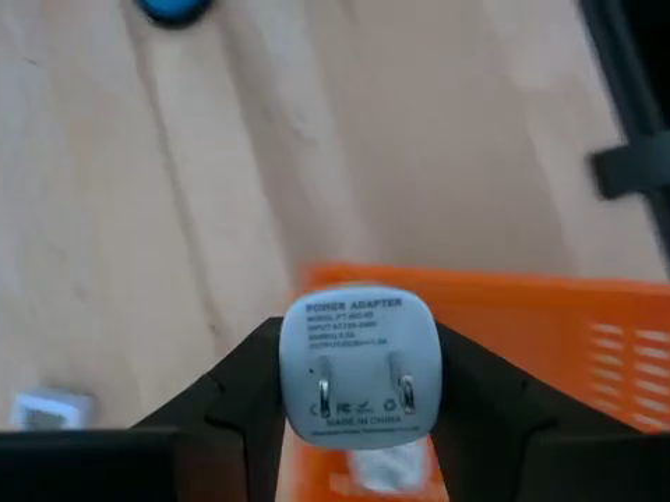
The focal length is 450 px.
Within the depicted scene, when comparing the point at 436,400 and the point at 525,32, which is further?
the point at 525,32

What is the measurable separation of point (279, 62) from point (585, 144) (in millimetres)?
160

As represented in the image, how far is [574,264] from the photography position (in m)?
0.228

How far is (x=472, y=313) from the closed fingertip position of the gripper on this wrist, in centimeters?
13.2

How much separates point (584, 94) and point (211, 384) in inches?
9.45

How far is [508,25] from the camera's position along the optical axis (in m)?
0.236

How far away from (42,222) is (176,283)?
80 mm

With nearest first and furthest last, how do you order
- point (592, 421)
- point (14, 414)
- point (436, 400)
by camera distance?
1. point (592, 421)
2. point (436, 400)
3. point (14, 414)

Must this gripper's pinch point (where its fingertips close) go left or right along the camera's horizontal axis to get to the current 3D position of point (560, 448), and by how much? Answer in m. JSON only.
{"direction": "right", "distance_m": 0.023}

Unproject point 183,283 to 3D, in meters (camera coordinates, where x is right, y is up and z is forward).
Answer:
(-0.078, -0.017, 0.226)

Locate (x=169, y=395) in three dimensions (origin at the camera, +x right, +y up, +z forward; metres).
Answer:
(-0.084, -0.073, 0.222)

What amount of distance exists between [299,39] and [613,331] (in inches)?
8.31

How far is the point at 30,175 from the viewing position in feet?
0.754

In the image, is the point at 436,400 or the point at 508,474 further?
the point at 436,400

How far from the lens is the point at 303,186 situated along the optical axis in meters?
0.230

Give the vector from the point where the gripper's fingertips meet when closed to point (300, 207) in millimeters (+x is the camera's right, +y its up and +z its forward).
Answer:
(-21, 42, 119)

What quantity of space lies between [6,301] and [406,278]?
206mm

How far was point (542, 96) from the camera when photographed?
0.234 m

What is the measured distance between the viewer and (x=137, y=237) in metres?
0.228

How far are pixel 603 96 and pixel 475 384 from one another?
21.8cm

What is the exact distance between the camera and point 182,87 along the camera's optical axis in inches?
9.19

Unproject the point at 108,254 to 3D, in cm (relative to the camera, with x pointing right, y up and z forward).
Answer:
(-11.8, -0.2, 22.7)

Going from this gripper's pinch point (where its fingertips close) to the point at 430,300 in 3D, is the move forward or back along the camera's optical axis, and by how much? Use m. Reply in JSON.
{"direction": "forward", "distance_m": 0.109}

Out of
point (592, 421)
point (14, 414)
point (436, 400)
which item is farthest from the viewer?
point (14, 414)

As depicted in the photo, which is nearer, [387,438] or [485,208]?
[387,438]

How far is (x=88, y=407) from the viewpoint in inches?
8.51

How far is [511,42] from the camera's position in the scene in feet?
0.773
